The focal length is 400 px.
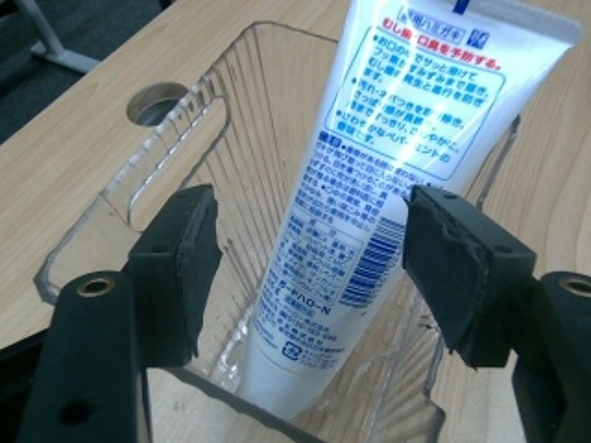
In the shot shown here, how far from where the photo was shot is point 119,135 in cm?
28.2

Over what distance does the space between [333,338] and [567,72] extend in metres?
0.269

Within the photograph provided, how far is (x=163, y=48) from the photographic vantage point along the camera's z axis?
0.339 metres

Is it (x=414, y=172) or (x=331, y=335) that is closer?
(x=414, y=172)

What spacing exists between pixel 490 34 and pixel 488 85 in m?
0.013

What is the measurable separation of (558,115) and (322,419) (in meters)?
0.237

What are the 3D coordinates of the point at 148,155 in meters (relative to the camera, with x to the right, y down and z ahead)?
(-0.039, -0.017, 0.105)

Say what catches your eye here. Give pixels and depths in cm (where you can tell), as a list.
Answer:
- clear ribbed plastic container (168,130)
- white tube (381,185): 11.8 cm

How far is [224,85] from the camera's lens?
0.446 ft

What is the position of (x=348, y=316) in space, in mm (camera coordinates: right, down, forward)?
(17, 32, 135)

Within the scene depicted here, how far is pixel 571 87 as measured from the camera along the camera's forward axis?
0.273 meters

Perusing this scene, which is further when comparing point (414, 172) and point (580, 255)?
point (580, 255)

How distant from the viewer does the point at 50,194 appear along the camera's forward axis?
255 mm

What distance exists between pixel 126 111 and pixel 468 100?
26.0 centimetres

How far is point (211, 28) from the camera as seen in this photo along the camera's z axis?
0.352 m

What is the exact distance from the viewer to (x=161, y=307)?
7.5cm

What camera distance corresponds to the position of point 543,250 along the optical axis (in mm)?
208

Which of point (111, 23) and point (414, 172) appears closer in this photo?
point (414, 172)
